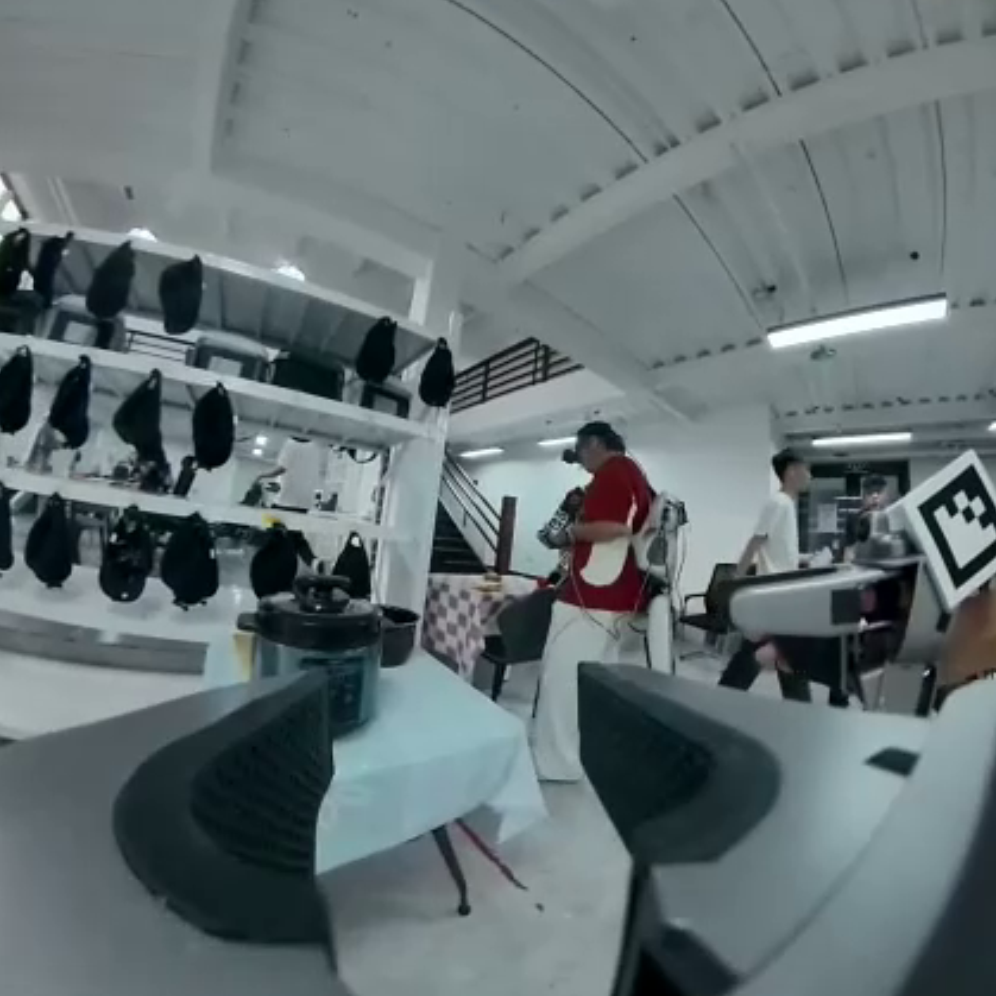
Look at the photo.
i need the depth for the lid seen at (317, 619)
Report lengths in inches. 22.6
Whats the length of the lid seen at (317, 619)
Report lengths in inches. 8.8
